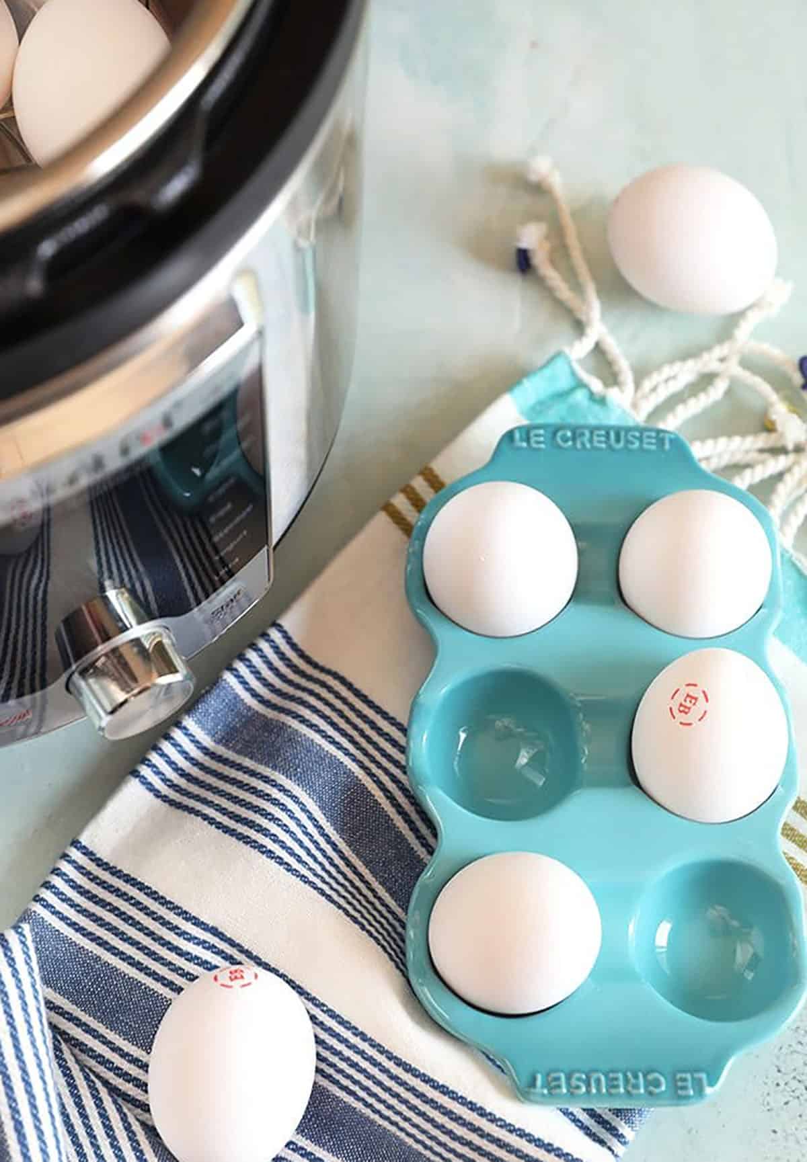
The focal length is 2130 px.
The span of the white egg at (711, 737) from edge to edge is 4.4 cm.
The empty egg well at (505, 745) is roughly 4.6 cm across.
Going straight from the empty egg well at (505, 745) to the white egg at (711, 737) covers 7.7 cm.
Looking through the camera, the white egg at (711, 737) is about 59.5 cm away.
